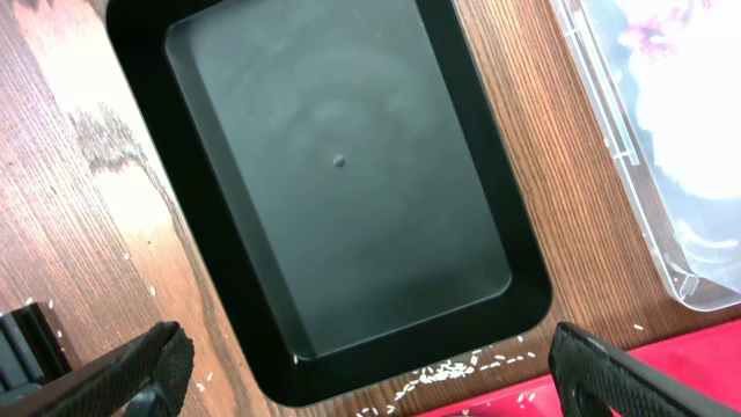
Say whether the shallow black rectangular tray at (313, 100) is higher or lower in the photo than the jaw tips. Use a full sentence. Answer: The shallow black rectangular tray at (313, 100) is higher in the photo.
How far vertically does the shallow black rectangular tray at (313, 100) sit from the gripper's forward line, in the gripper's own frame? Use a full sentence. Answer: In tool coordinates, the vertical delta from the gripper's pointing axis to the shallow black rectangular tray at (313, 100) is 2.7 cm up.
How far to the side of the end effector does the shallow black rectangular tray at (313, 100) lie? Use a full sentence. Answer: For the fingers to line up with the shallow black rectangular tray at (313, 100), the hand should shift 3.9 cm to the left.
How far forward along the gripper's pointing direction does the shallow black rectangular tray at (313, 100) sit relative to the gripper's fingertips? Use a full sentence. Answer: Along where the gripper points, the separation between its tips and the shallow black rectangular tray at (313, 100) is 18.8 cm.
